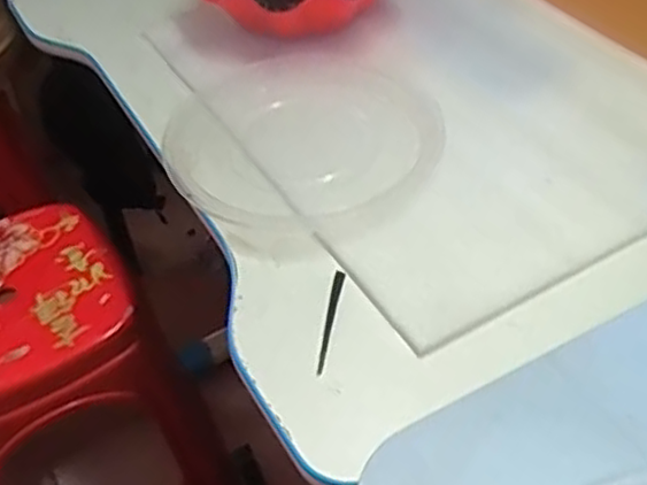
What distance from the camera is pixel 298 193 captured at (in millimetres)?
643

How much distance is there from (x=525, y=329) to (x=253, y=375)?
7.63 inches

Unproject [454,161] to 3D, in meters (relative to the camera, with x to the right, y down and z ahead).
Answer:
(0.106, -0.066, 0.636)

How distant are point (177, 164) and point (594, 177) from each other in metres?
0.342

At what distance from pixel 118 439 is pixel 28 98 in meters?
0.586

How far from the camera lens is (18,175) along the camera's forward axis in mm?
1481

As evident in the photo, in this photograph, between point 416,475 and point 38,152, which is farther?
point 38,152

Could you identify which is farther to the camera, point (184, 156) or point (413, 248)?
point (184, 156)

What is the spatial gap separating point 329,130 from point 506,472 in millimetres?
366

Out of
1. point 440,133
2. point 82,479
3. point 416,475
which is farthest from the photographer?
point 82,479

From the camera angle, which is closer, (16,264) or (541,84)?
(541,84)

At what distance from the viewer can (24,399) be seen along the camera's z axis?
825mm

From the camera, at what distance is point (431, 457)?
1.323ft

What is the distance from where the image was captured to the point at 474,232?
0.588 metres

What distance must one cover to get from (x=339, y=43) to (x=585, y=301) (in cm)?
34.2

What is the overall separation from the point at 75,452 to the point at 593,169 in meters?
1.019

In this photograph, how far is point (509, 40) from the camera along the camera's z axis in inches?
29.49

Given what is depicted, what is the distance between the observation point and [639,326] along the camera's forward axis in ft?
1.488

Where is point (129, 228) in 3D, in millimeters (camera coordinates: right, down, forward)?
(-355, -26, 1447)

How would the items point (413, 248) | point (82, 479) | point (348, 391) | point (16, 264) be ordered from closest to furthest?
point (348, 391), point (413, 248), point (16, 264), point (82, 479)

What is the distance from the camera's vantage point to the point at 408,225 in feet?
1.963

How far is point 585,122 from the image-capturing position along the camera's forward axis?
66.8cm

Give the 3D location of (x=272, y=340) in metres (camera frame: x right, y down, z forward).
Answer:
(-0.035, 0.068, 0.547)
